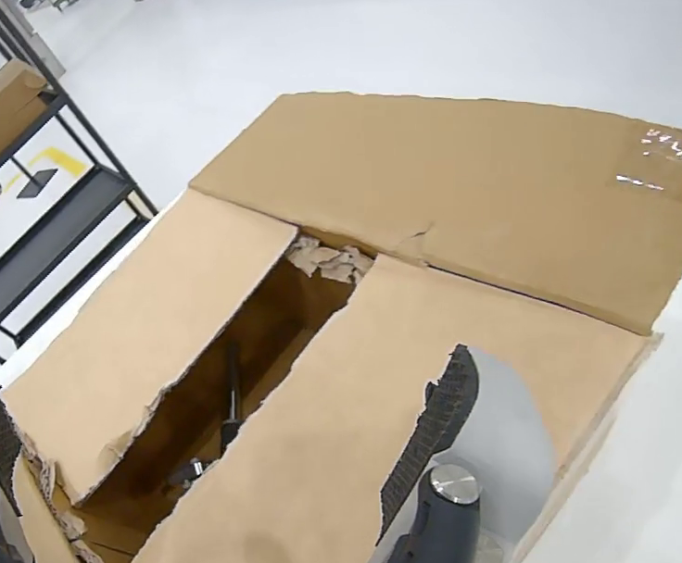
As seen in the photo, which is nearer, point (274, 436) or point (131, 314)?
point (274, 436)

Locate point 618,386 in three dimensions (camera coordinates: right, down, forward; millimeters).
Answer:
(103, 40, 188)

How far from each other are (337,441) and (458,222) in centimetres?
12.7

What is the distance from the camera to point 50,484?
229 mm

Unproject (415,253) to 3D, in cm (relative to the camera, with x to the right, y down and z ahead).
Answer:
(3.5, -1.4, 24.5)

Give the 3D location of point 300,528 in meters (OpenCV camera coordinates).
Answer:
(-0.017, 0.107, 0.183)

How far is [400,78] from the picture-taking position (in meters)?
1.809

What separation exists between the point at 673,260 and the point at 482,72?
1.631 meters

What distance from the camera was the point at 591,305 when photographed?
8.10 inches

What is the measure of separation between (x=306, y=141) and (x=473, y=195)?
137 mm

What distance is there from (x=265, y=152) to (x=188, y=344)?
0.165 meters

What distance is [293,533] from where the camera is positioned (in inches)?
7.18

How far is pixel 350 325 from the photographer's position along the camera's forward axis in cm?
23.7

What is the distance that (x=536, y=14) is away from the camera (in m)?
1.761

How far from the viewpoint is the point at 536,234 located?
0.767ft

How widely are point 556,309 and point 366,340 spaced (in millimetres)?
82

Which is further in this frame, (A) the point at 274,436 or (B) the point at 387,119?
(B) the point at 387,119

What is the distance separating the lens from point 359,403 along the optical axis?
0.691ft

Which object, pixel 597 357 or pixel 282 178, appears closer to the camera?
pixel 597 357

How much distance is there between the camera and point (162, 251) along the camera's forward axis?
327 mm

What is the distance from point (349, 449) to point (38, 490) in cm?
19.6
